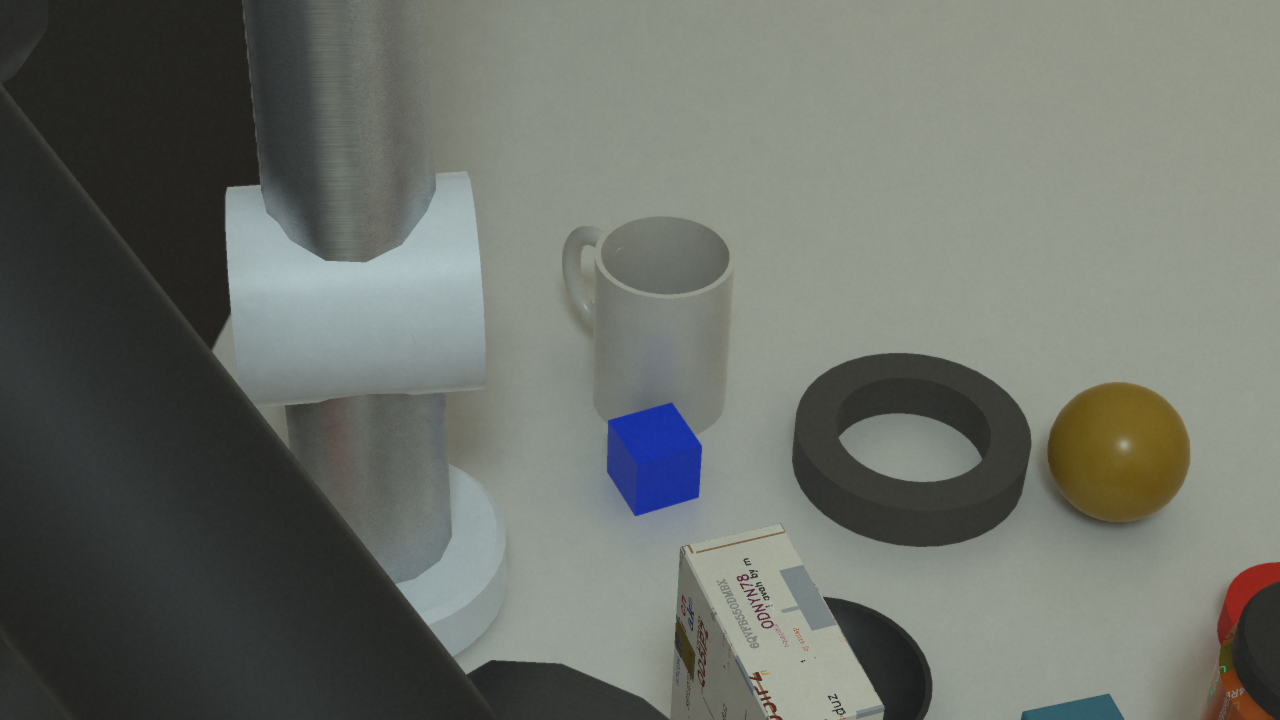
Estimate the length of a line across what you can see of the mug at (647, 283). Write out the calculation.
True span ≈ 9.8 cm
Edges: (638, 411), (652, 213)
Apparent span = sqrt((652 - 638)^2 + (411 - 213)^2) = 198 px
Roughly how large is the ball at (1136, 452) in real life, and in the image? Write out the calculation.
True span ≈ 6.5 cm
Edges: (1047, 452), (1190, 452)
Apparent span = 1190 - 1047 = 143 px
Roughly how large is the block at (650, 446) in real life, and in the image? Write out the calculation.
True span ≈ 4.8 cm
Edges: (640, 411), (668, 506)
Apparent span = sqrt((668 - 640)^2 + (506 - 411)^2) = 99 px
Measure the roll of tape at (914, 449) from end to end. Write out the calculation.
True span ≈ 11.2 cm
Edges: (795, 426), (1025, 472)
Apparent span = sqrt((1025 - 795)^2 + (472 - 426)^2) = 235 px
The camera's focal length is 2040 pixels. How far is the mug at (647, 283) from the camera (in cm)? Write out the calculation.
Depth = focal length * true span / apparent span = 2040 * 9.8 / 198 = 101.0 cm
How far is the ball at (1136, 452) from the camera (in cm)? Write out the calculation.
Depth = focal length * true span / apparent span = 2040 * 6.5 / 143 = 92.7 cm
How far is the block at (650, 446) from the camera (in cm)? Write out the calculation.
Depth = focal length * true span / apparent span = 2040 * 4.8 / 99 = 98.9 cm
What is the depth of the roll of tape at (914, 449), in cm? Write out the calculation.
Depth = focal length * true span / apparent span = 2040 * 11.2 / 235 = 97.2 cm
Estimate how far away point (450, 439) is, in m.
1.017
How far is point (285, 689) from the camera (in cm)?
39.4
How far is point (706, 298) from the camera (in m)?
0.969
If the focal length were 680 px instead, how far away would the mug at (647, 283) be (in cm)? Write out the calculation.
Depth = focal length * true span / apparent span = 680 * 9.8 / 198 = 33.7 cm
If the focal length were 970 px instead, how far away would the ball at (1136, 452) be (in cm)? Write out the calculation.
Depth = focal length * true span / apparent span = 970 * 6.5 / 143 = 44.1 cm
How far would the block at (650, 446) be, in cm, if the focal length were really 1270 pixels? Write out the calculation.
Depth = focal length * true span / apparent span = 1270 * 4.8 / 99 = 61.6 cm
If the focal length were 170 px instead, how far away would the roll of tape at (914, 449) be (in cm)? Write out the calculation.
Depth = focal length * true span / apparent span = 170 * 11.2 / 235 = 8.1 cm
